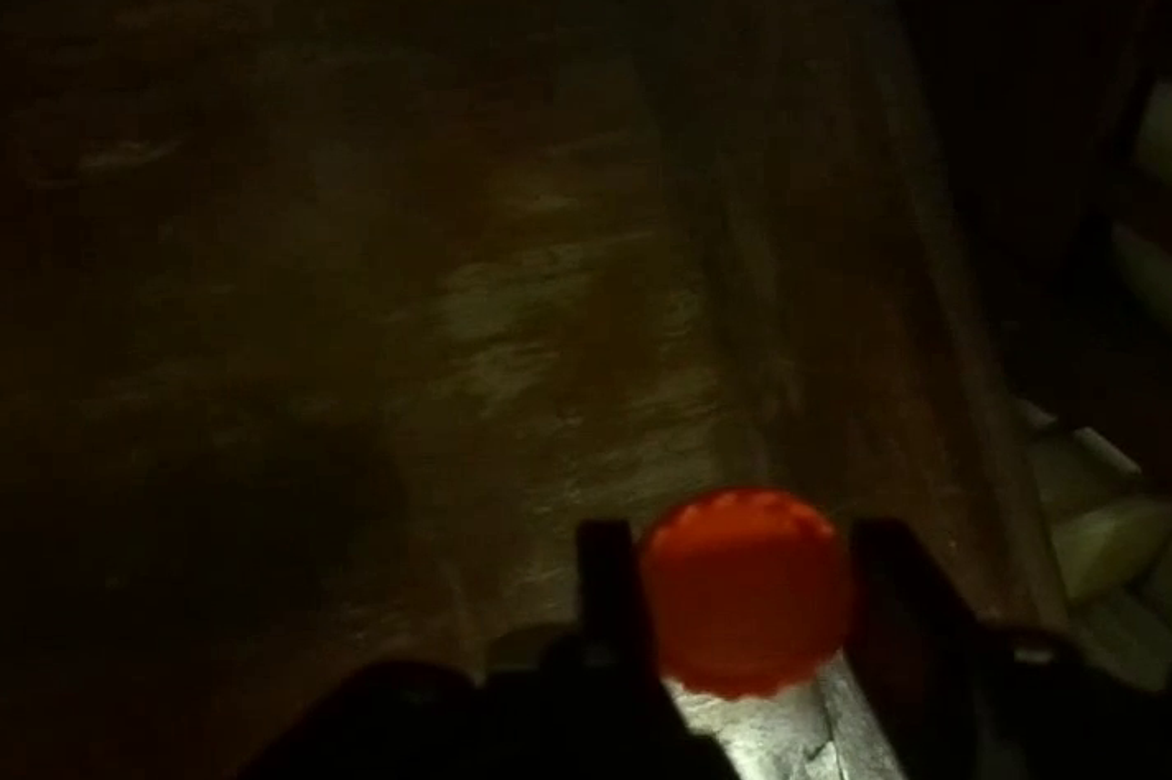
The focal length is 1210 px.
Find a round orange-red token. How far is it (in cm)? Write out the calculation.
Position in the image: (743, 560)
Edge pixels: (728, 490), (770, 693)
Span in pixels = √((770 - 728)² + (693 - 490)²) = 207 px
Physical span ≈ 2.9 cm
Distance = focal length × physical span / span in pixels = 1210 × 2.9 / 207 = 17.0 cm
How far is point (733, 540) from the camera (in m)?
0.17
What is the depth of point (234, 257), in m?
0.27
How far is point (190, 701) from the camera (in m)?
0.25
